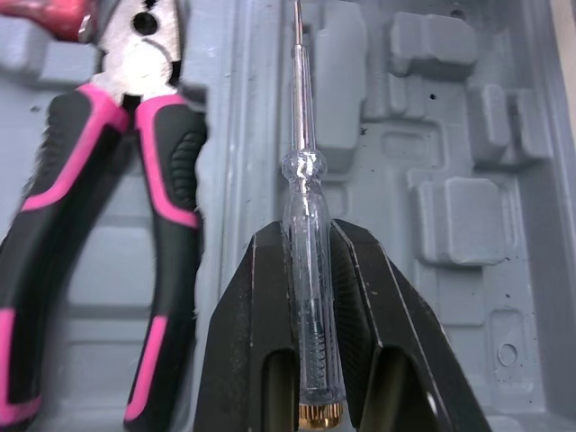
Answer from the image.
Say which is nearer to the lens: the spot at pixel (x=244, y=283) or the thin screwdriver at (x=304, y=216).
the spot at pixel (x=244, y=283)

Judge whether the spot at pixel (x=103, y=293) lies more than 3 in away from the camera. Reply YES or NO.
YES

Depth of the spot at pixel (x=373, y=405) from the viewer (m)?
around 0.062 m

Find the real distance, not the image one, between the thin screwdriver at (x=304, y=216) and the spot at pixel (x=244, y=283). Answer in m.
around 0.031 m

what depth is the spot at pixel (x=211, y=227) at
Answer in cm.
around 10.3 cm

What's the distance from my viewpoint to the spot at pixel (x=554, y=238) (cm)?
around 12.4 cm

